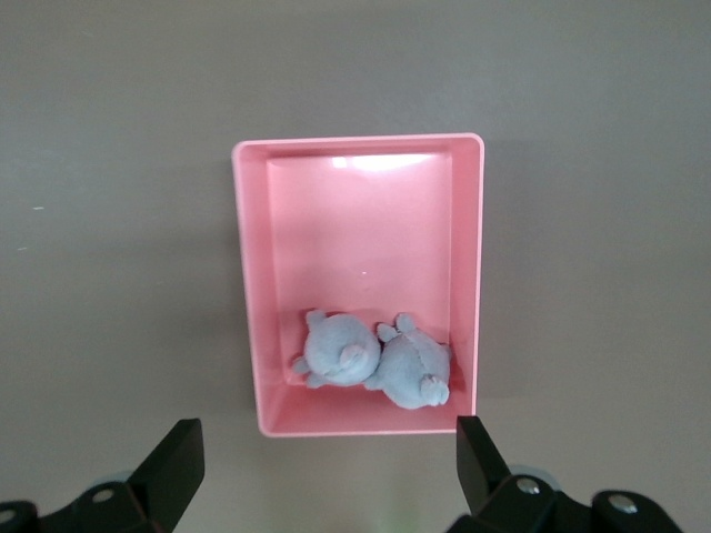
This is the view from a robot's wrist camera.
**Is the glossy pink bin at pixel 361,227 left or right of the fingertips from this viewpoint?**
right

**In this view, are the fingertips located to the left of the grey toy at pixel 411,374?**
yes

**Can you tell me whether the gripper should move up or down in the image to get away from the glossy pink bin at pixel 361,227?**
down

